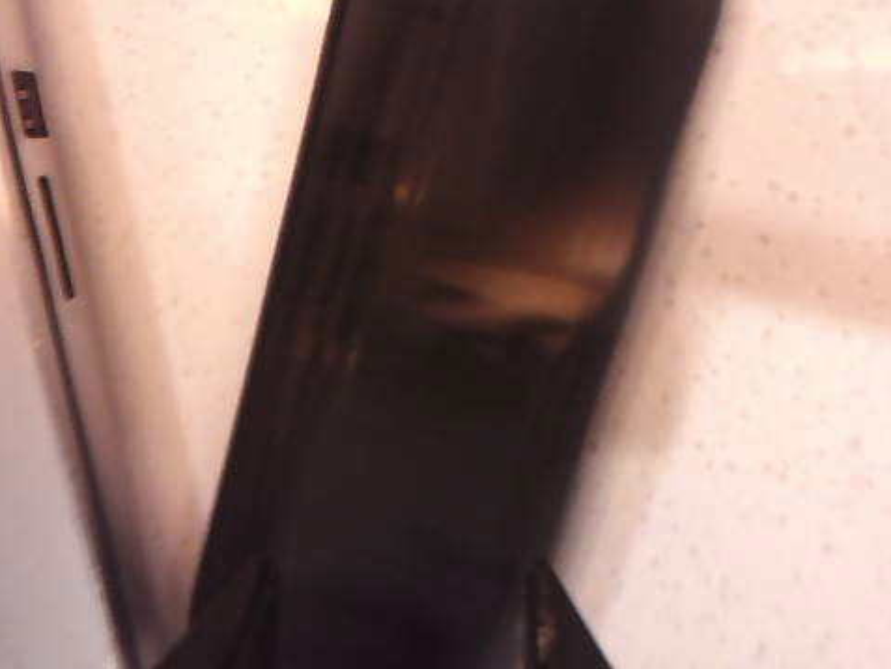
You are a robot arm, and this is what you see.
Which way should the end effector shift to line up with the phone @ [523, 17], left or right? Reply in plain English.
Answer: Compared with the jaws, the phone @ [523, 17] is off to the right.
find the forward offset of the phone @ [523, 17] from the fingertips along the approach axis
Reply in plain English.
Answer: The fingertips would come level with the phone @ [523, 17] after a forward move of 6.9 centimetres.
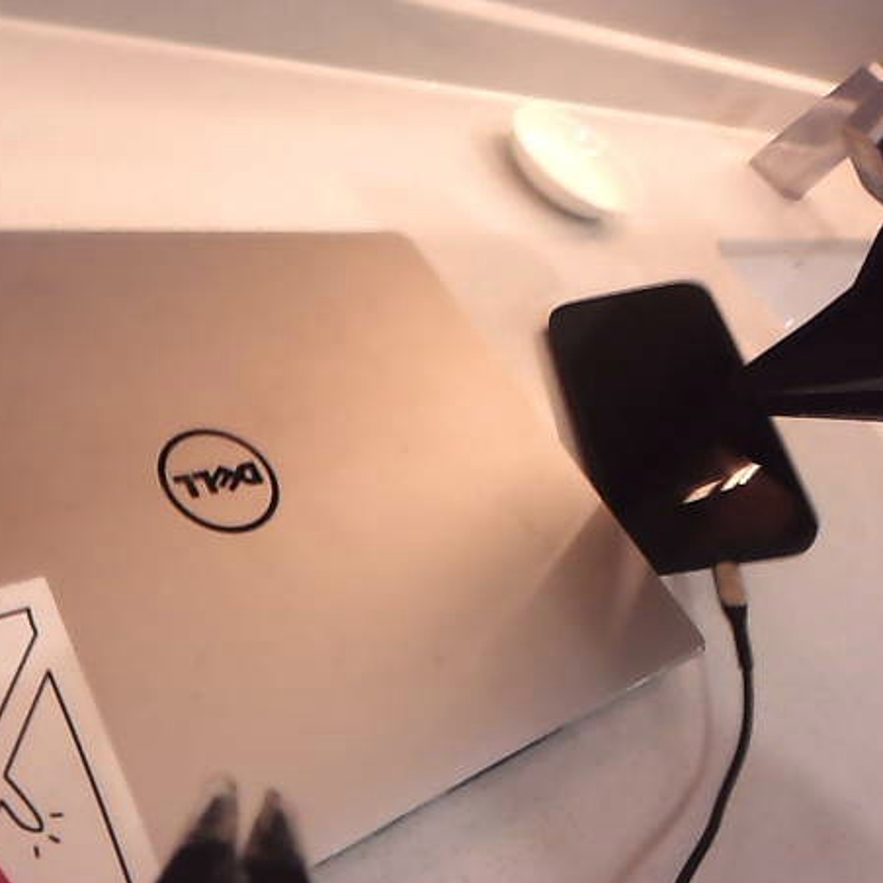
Which way should the end effector shift to line up with the laptop @ [338, 575], left or right? Reply in plain English.
Answer: Compared with the jaws, the laptop @ [338, 575] is off to the right.
find the forward offset of the laptop @ [338, 575] from the fingertips along the approach axis
Reply in plain English.
Answer: The fingertips would come level with the laptop @ [338, 575] after a forward move of 16.4 centimetres.
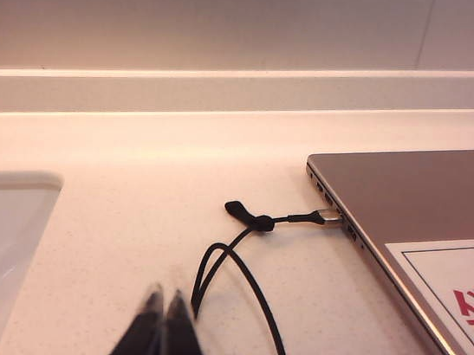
Which way should the end effector shift to line up with the red-lettered white sticker @ [438, 266], left or right? Reply in plain English.
Answer: Compared with the jaws, the red-lettered white sticker @ [438, 266] is off to the right.
find the forward offset of the red-lettered white sticker @ [438, 266] from the fingertips along the approach axis
Reply in plain English.
Answer: The fingertips would come level with the red-lettered white sticker @ [438, 266] after a forward move of 11.4 centimetres.
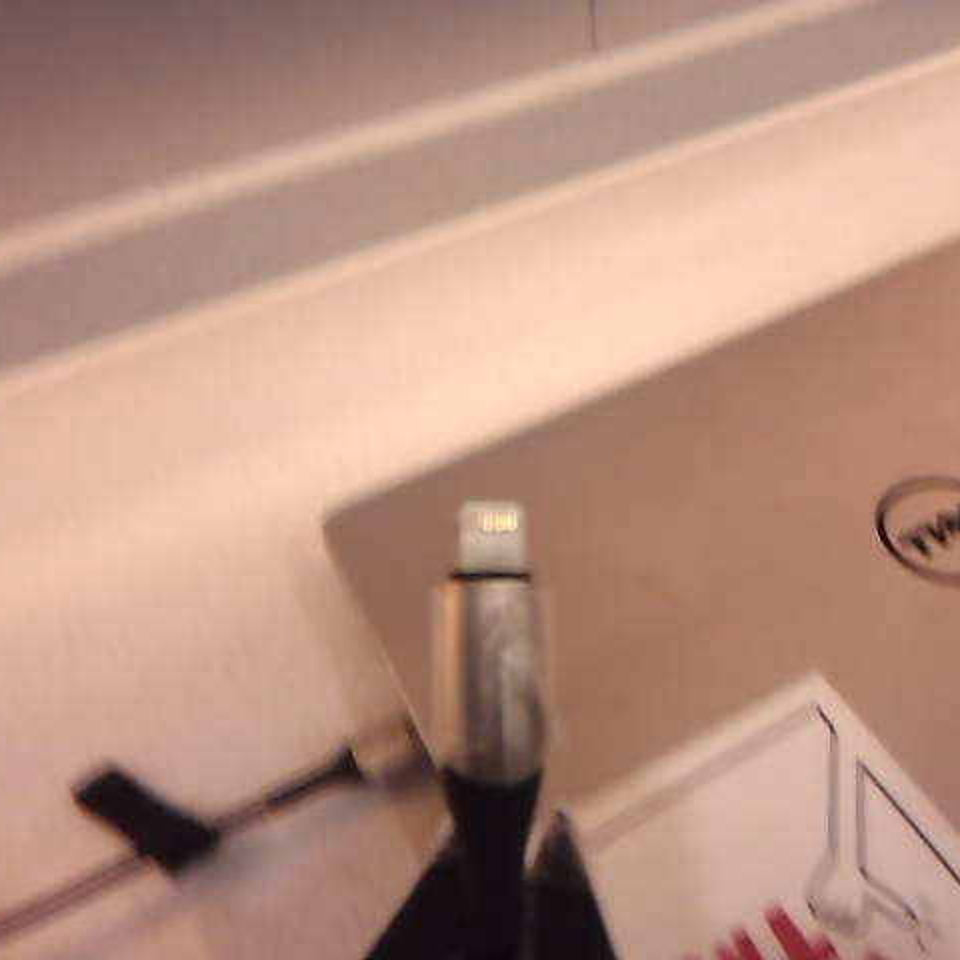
Which way should the end effector shift to line up with the sticker @ [779, 841], left or right? Reply in plain English.
Answer: Compared with the jaws, the sticker @ [779, 841] is off to the right.
find the forward offset of the sticker @ [779, 841] from the fingertips along the approach axis
Reply in plain English.
Answer: The fingertips would come level with the sticker @ [779, 841] after a forward move of 8.2 centimetres.
